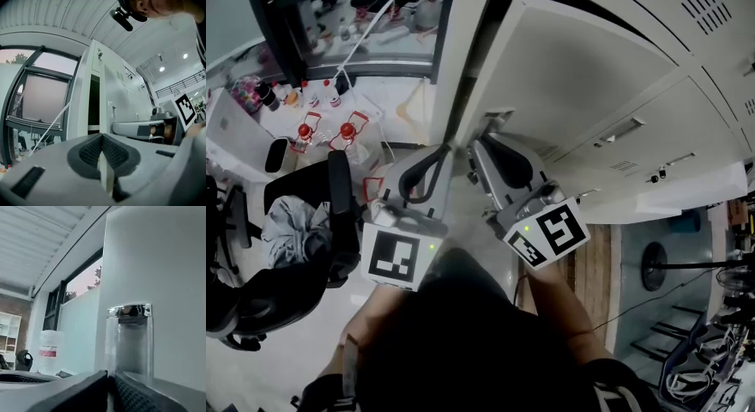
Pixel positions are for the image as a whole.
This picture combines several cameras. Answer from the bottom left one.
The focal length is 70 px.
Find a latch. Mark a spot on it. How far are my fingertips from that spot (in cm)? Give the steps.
Where the fingertips would meet: pixel (97, 334), depth: about 10.7 cm
Latch: pixel (110, 316), depth: about 11.5 cm
Ahead = object depth - fingertip depth = 11.5 - 10.7 = 0.8 cm
Right of the fingertips: about 2.2 cm
Down from the fingertips: about -2.8 cm
Straight-line distance = sqrt(ahead^2 + right^2 + down^2) = sqrt(0.8^2 + 2.2^2 + (-2.8)^2) = 3.6 cm
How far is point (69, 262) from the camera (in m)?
1.893
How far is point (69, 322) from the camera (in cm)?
121.5
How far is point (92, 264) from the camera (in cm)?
166.8
